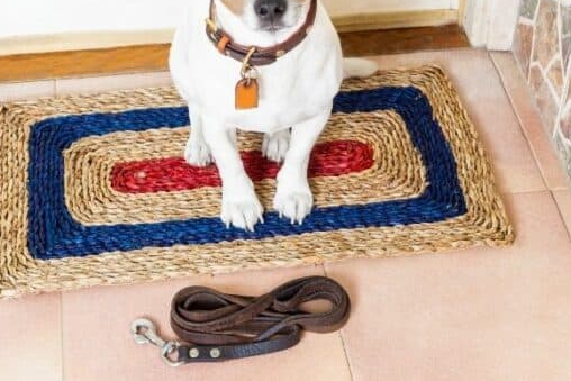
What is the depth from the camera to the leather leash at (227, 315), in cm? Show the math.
Edge pixels: (131, 330), (350, 311)
True size parallel to the image plane ≈ 37.1 cm
Size in pixels = sqrt((350 - 131)^2 + (330 - 311)^2) = 220 px
Focal length ≈ 1070 px
Depth = focal length * true size / size in pixels = 1070 * 37.1 / 220 = 180.4 cm
